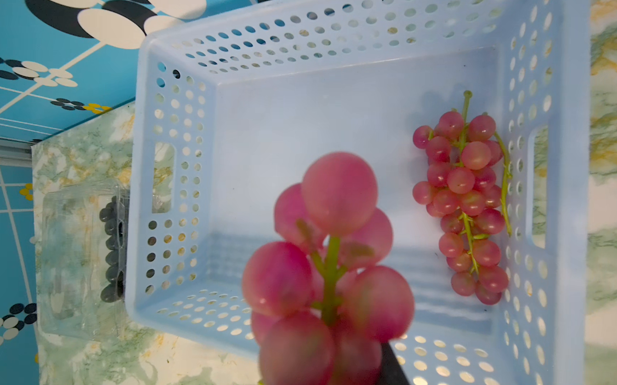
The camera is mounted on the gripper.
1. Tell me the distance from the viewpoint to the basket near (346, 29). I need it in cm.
20.2 centimeters
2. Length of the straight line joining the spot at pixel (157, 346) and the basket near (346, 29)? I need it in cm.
42.0 centimeters
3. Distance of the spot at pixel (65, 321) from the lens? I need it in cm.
42.8 centimeters
